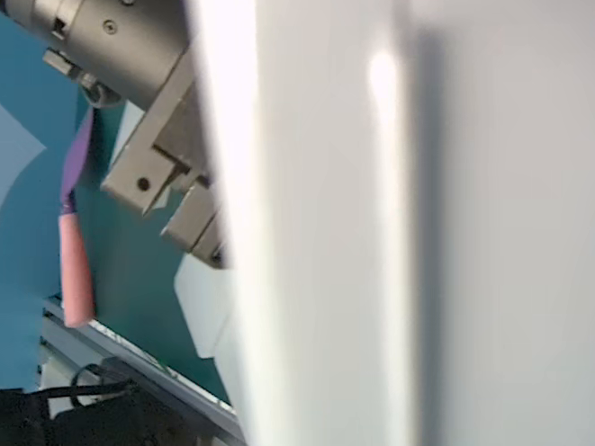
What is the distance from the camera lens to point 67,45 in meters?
0.174

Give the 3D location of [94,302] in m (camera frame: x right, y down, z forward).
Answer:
(-0.190, 0.064, 0.695)

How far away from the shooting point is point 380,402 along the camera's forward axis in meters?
0.054

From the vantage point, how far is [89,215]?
71.4 cm

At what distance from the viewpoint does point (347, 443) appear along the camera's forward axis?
0.186 ft

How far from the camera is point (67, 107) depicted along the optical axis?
819 mm

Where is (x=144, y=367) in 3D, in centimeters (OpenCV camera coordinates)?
(-11.8, 10.4, 58.6)

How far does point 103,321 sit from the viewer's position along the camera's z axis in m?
0.675

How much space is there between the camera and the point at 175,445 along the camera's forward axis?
20.74 inches

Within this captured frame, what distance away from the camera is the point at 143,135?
15.8cm

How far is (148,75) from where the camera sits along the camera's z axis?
16.4 centimetres

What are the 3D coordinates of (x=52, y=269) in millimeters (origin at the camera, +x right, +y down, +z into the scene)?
(-281, 40, 850)
